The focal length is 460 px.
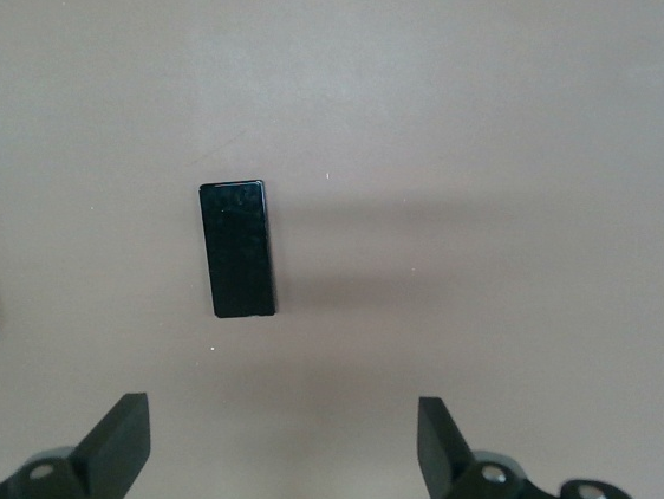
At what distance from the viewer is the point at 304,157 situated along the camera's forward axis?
501 millimetres

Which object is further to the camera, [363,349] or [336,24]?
[363,349]

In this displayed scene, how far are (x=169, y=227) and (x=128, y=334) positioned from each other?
0.146 metres

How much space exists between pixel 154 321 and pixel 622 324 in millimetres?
556

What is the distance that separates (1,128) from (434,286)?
52.1cm

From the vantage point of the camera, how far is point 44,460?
0.110 meters

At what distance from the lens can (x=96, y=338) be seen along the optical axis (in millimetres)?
554

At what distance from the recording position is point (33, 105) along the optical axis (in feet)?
1.600

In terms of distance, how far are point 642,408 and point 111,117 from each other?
0.713 meters

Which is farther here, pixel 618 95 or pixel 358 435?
pixel 358 435

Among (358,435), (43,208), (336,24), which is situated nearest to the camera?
(336,24)

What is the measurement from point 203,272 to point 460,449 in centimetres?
45.6

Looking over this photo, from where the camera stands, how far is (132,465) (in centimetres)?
13.5

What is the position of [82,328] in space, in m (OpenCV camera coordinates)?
(-0.307, 0.096, 0.551)

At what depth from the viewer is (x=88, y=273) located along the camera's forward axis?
0.534 metres

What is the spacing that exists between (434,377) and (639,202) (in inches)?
11.98

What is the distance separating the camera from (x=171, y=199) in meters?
0.512

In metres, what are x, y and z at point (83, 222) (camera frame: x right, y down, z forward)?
(-0.289, -0.031, 0.519)

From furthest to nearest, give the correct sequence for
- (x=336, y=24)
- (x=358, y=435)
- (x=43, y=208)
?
(x=358, y=435) > (x=43, y=208) > (x=336, y=24)

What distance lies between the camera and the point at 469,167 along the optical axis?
1.646 ft

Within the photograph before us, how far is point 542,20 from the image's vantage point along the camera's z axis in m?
0.466

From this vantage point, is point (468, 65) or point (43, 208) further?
point (43, 208)

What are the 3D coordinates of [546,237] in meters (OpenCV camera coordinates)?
(0.241, -0.014, 0.520)
